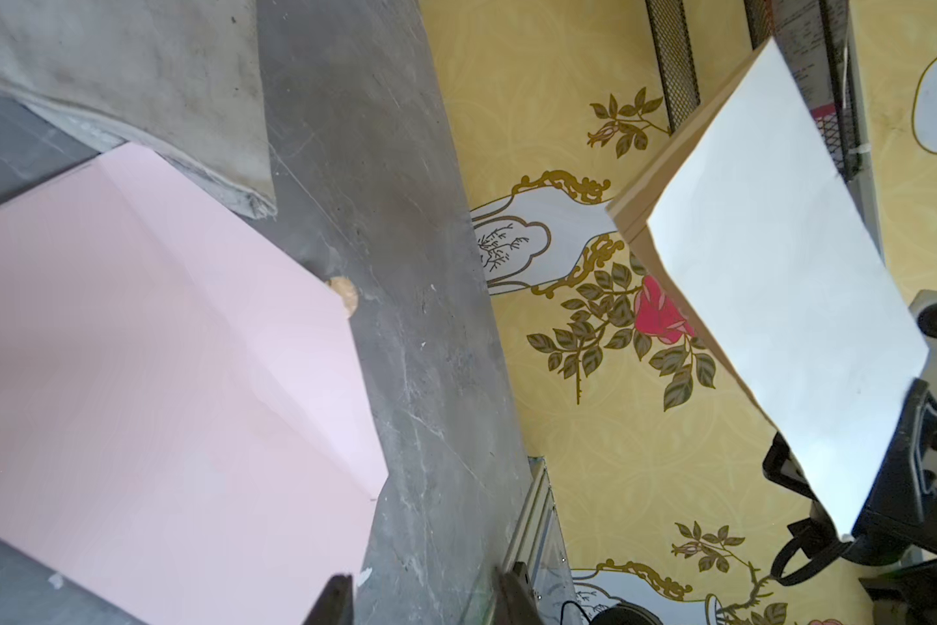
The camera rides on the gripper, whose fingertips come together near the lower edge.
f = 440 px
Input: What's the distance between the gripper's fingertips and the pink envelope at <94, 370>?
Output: Approx. 13 centimeters
